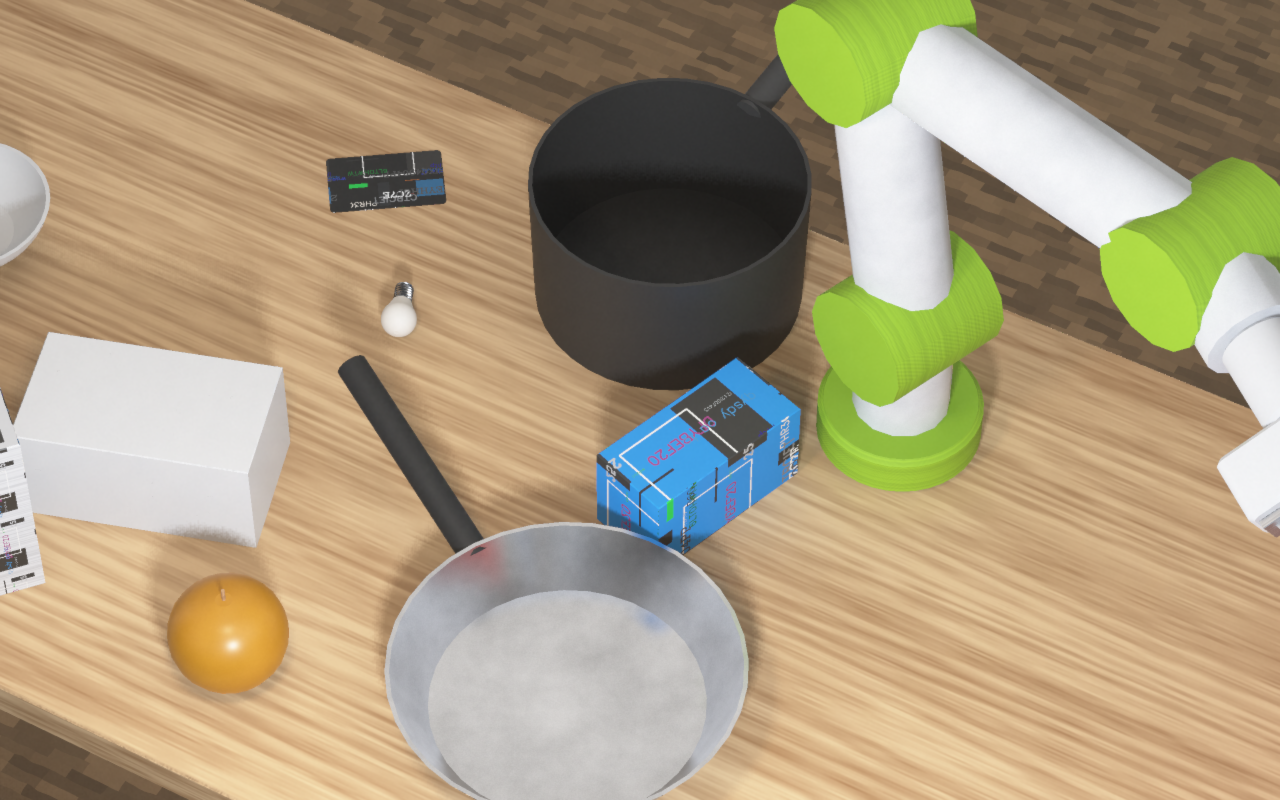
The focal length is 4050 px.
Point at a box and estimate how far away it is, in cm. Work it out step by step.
Pixel: (700, 459)
Edge pixels: (611, 525), (787, 399)
Size in the image = √((787 - 611)² + (525 - 399)²) = 216 px
Actual size ≈ 14.9 cm
Distance from the camera = focal length · actual size / size in the image = 4050 · 14.9 / 216 = 279.4 cm
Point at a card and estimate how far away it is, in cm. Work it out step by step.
Pixel: (385, 181)
Edge pixels: (328, 186), (443, 176)
Size in the image = √((443 - 328)² + (186 - 176)²) = 115 px
Actual size ≈ 8.5 cm
Distance from the camera = focal length · actual size / size in the image = 4050 · 8.5 / 115 = 299.3 cm
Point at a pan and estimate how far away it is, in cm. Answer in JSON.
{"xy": [554, 649], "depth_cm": 272.9}
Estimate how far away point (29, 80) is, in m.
3.071
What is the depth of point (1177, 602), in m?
2.760
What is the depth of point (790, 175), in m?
2.907
